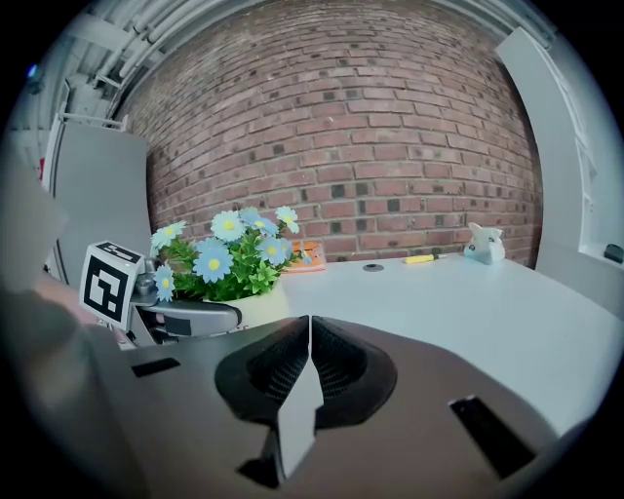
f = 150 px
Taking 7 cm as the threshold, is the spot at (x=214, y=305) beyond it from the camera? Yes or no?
yes
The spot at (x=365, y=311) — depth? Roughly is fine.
The depth is 23 cm.
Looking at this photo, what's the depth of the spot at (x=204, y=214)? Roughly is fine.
The depth is 54 cm.
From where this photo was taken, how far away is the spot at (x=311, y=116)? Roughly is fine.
Roughly 39 cm from the viewpoint.
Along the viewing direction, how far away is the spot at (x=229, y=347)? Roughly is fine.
Estimated at 6 cm.
